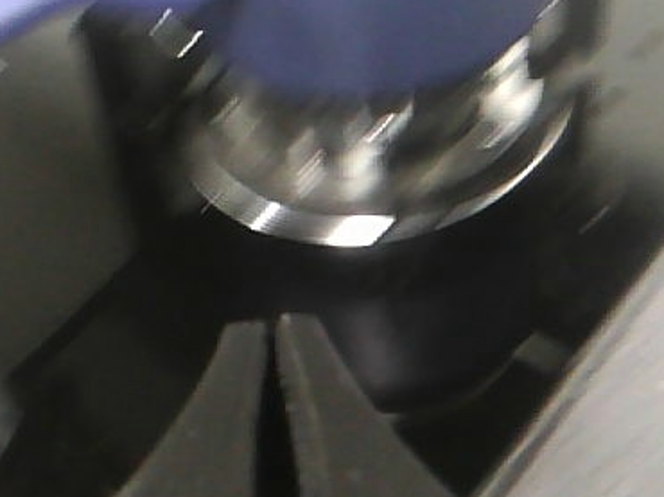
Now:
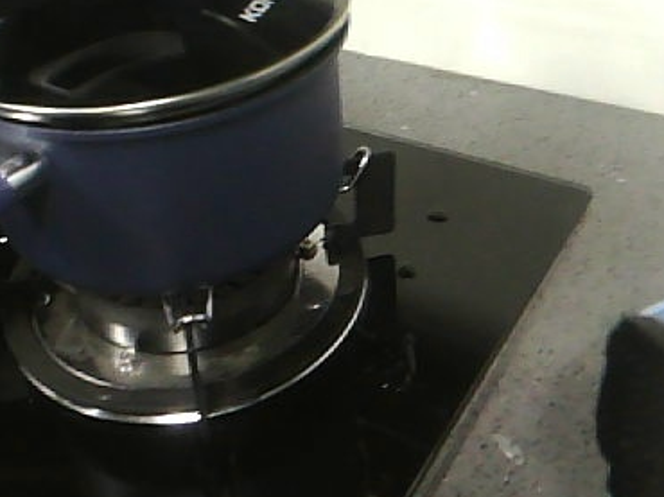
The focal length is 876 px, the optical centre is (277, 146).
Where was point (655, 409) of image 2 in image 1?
on the gripper
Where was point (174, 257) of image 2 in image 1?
[370, 63]
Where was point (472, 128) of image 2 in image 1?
out of view
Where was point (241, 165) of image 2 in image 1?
out of view
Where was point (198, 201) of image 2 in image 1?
[400, 2]
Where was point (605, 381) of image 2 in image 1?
on the gripper
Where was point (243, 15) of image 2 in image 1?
out of view
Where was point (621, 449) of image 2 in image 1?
on the gripper
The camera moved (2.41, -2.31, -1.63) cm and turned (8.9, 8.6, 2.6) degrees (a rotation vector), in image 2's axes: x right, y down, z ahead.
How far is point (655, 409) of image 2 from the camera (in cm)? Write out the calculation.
In image 1: it moves with the camera, so can't triangulate
Depth ≈ 10.3 cm
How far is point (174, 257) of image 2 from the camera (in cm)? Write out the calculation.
In image 1: (370, 63)
Lens distortion: small
Without the rotation = (370, 63) rotated by (-8.9, -8.6, -2.6) degrees = (237, 199)
Disparity in x = 237 - 174 = 63 px
Pixels from centre = 237 - 277 = -40 px
Depth = (focal length × move right - pixels from centre × move ahead) / disparity = (876 × 2.41 - (-40) × (-1.63)) / 63 = (2111.16 - 65.2) / 63 = 2045.96 / 63 = 32.5 cm
